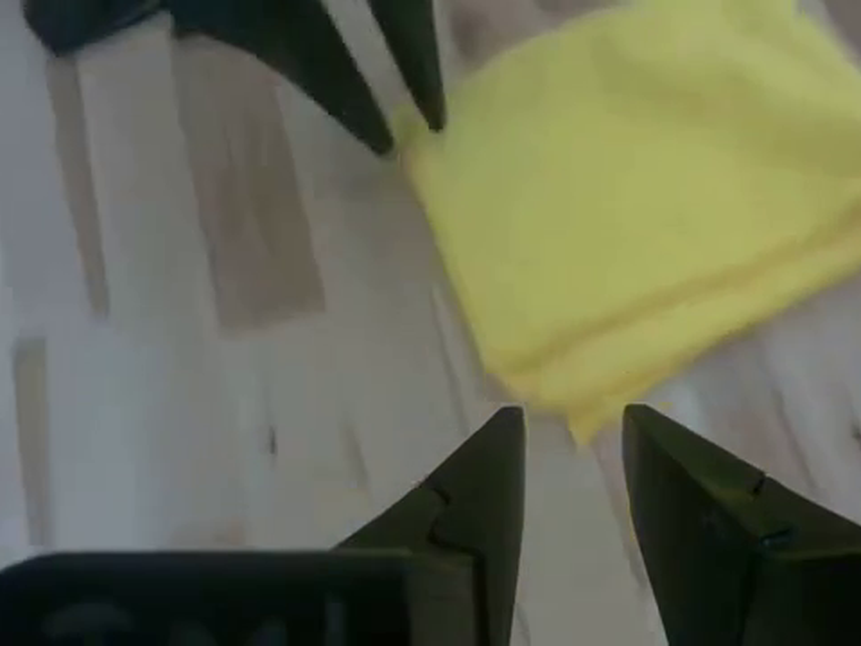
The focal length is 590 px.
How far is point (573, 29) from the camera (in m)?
0.280
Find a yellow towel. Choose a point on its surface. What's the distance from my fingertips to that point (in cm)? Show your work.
Where the fingertips would meet: pixel (575, 425), depth ≈ 10.9 cm
Yellow towel: pixel (659, 200), depth ≈ 25.7 cm
Ahead = object depth - fingertip depth = 25.7 - 10.9 = 14.8 cm
Right of the fingertips ≈ 5.1 cm
Down from the fingertips ≈ -7.4 cm
Total distance = sqrt(ahead^2 + right^2 + down^2) = sqrt(14.8^2 + 5.1^2 + (-7.4)^2) = 17.3 cm
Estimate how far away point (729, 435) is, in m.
0.232
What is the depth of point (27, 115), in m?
0.282
